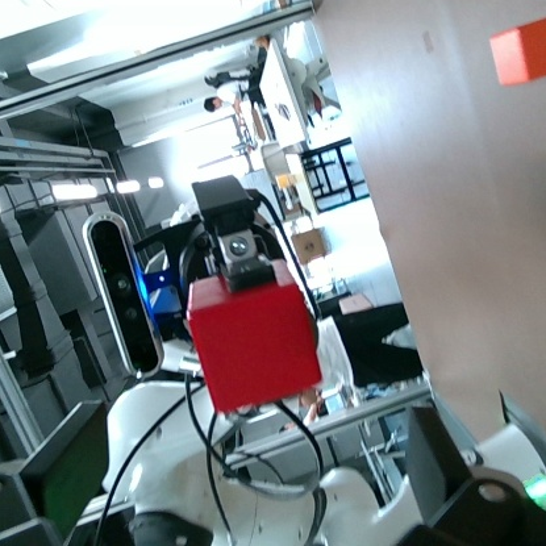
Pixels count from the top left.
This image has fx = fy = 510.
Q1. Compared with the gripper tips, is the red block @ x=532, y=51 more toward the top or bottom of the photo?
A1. The red block @ x=532, y=51 is closer to the top edge than the gripper tips.

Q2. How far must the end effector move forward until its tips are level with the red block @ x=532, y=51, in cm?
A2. 31.6 cm forward.

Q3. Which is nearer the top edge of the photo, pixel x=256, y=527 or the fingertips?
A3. The fingertips are closer to the top edge than pixel x=256, y=527.

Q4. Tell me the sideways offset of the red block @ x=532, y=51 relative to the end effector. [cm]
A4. Maybe 22.7 cm right.

